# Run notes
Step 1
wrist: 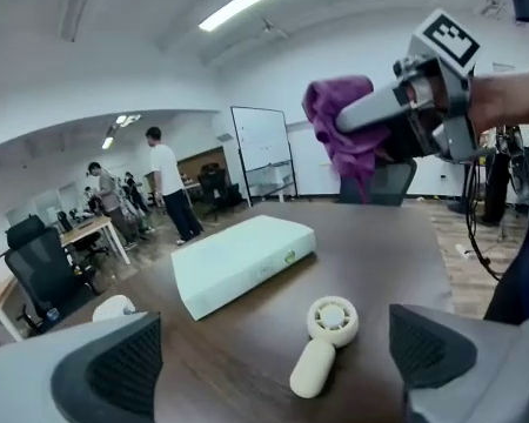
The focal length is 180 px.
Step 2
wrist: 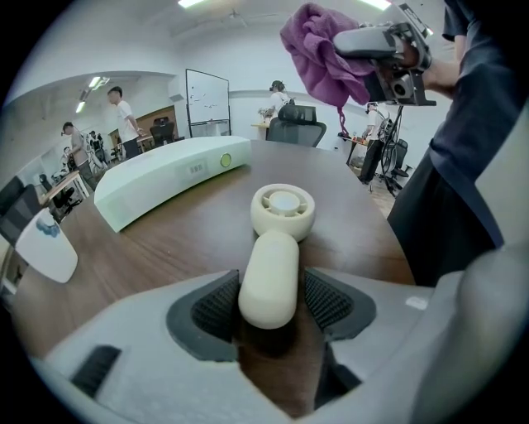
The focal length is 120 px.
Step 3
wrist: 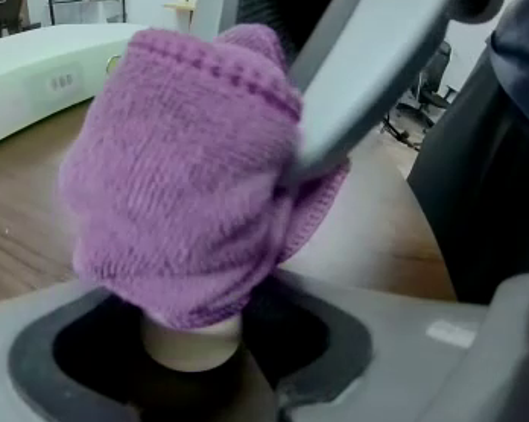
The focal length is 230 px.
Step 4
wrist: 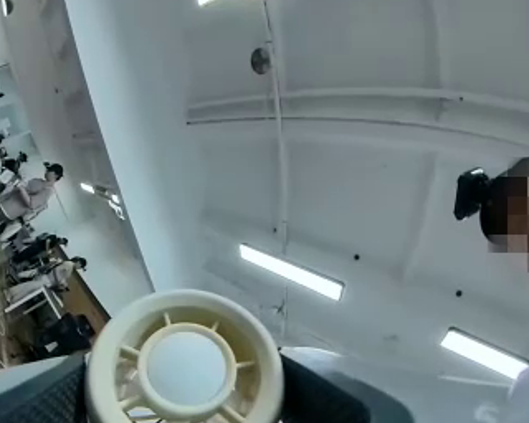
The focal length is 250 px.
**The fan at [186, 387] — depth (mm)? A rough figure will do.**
About 60 mm.

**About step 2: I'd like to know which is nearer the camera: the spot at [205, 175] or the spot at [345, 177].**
The spot at [205, 175].

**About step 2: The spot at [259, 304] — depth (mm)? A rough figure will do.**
About 63 mm.

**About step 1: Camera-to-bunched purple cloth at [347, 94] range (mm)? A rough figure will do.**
About 155 mm.

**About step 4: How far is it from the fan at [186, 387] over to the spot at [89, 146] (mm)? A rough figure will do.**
About 5537 mm.

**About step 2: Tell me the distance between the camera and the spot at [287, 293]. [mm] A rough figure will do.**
About 70 mm.

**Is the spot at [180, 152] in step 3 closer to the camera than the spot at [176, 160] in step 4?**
Yep.

